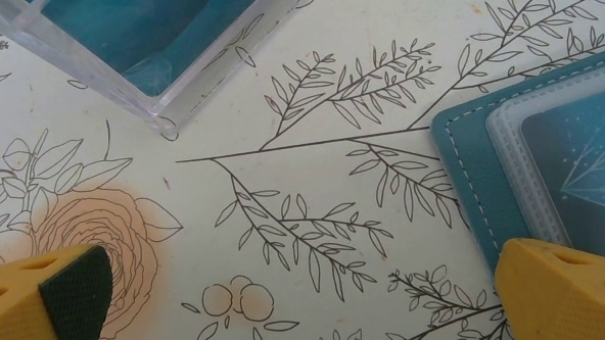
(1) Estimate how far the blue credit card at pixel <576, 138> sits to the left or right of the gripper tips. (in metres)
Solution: right by 0.064 metres
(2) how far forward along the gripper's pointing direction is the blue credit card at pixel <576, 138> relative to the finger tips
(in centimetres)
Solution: 1.3 centimetres
